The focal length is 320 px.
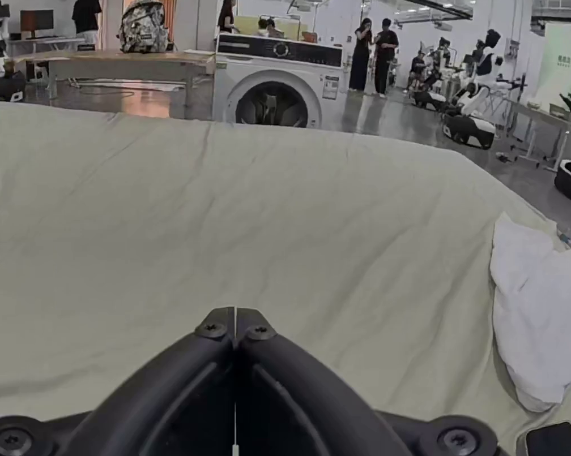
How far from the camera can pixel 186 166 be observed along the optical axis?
61.4cm

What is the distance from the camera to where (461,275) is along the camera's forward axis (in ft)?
1.449

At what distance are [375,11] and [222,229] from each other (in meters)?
7.793

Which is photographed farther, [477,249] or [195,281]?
[477,249]

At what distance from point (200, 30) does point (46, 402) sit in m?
6.605

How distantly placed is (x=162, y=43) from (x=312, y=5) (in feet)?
21.650

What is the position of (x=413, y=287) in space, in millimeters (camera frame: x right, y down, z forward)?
(171, 83, 410)

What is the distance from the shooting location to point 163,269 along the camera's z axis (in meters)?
0.370

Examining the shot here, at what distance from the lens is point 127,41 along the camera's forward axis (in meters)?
1.188

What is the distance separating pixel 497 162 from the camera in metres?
3.440

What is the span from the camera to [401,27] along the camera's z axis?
20.274 feet

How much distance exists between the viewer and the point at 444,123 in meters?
3.992

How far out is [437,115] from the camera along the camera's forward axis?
5.638 metres

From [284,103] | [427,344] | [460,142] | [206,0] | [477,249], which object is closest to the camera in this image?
[427,344]

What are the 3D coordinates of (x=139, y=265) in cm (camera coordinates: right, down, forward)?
(-17.6, 5.0, 36.7)

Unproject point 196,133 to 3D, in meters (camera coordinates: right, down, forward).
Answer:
(-0.235, -0.251, 0.809)

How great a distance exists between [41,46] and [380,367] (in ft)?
20.574

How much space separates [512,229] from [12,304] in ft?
2.677

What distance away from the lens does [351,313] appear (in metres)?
0.364

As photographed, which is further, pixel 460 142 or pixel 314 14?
pixel 314 14

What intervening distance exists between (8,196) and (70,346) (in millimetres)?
336

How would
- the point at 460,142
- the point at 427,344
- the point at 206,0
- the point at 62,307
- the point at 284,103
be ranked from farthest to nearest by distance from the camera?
the point at 206,0
the point at 460,142
the point at 284,103
the point at 427,344
the point at 62,307

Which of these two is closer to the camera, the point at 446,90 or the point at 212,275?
the point at 212,275
